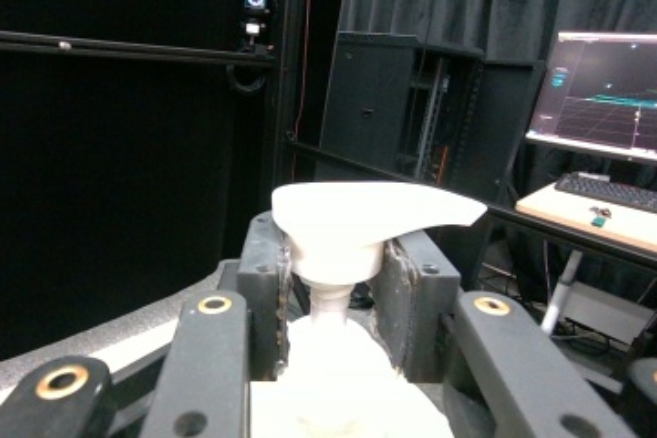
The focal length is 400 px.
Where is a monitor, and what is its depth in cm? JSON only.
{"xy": [610, 103], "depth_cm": 121.6}
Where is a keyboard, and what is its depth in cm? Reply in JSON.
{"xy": [650, 201], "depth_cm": 115.3}
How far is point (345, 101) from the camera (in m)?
1.606
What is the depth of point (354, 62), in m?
1.539
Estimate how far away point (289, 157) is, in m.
1.585
